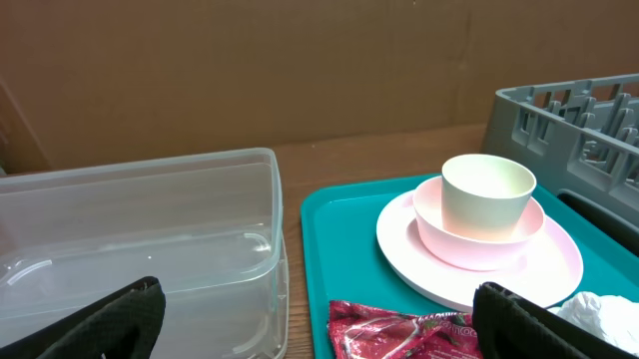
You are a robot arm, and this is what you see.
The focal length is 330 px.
Measured against the claw, the pinkish bowl at column 475, row 254 lies right.
For the fingers to point right at the red wrapper at column 371, row 332, the wrist-cam view says move down.
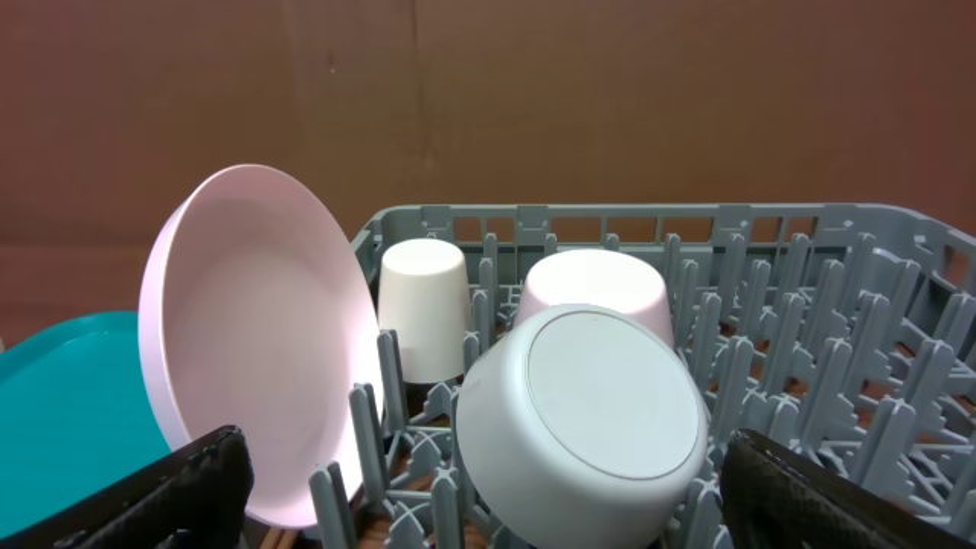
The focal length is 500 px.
Measured against the claw, the teal tray at column 80, row 432 lies left.
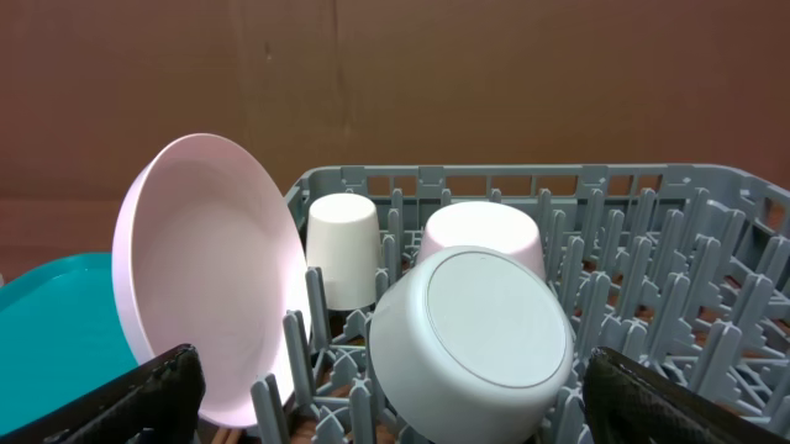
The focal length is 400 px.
Measured against the claw, the teal tray at column 64, row 349 lies left.
